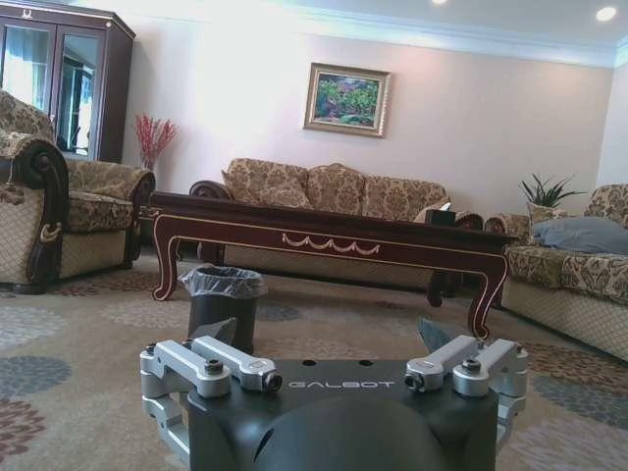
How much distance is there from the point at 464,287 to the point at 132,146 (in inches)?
134.96

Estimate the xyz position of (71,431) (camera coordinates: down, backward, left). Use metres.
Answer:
(0.376, -0.739, 0.462)

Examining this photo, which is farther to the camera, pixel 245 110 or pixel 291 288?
pixel 245 110

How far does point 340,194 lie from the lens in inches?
139.05

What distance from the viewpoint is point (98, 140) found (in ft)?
11.29

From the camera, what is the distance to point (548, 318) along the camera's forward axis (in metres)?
2.07

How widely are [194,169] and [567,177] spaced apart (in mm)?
3731

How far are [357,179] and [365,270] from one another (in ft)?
3.41

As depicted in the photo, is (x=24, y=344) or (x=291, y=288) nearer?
(x=24, y=344)

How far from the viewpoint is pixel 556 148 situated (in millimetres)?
3790

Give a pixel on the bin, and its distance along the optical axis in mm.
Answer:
(224, 299), 1168 mm

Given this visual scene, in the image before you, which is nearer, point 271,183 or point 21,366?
point 21,366

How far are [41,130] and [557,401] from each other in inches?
114.58

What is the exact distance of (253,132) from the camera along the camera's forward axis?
12.573 ft

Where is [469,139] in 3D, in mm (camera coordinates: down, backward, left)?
(-975, -3798, -1594)

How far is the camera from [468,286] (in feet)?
10.83

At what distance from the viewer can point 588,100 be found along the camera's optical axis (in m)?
3.78

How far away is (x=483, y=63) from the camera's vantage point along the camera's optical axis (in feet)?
12.36
